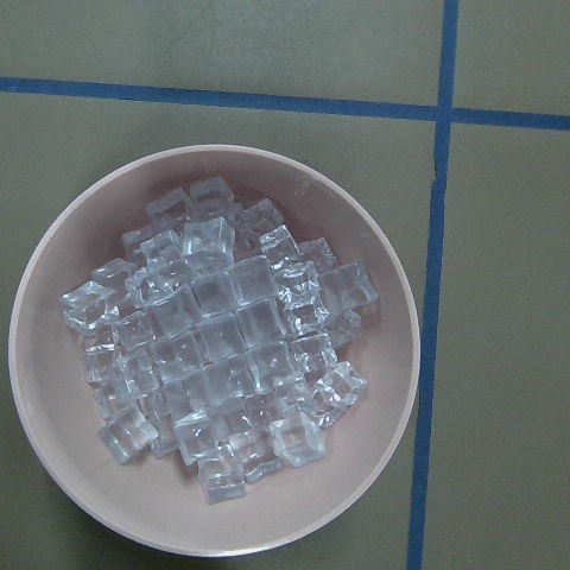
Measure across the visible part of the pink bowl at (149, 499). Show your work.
Physical size: about 20.2 cm
Edges: (8, 350), (418, 350)
Apparent size = 418 - 8 = 410 px
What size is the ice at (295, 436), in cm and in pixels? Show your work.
Physical size: about 2.9 cm
Edges: (287, 416), (306, 463)
Apparent size = sqrt((306 - 287)^2 + (463 - 416)^2) = 51 px
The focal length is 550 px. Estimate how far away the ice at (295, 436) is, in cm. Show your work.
Distance = focal length * physical size / apparent size = 550 * 2.9 / 51 = 31.3 cm
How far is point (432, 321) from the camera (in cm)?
36.4
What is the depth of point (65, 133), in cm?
37.1
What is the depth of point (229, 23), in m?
0.372
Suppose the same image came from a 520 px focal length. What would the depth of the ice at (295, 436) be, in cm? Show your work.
Distance = focal length * physical size / apparent size = 520 * 2.9 / 51 = 29.6 cm
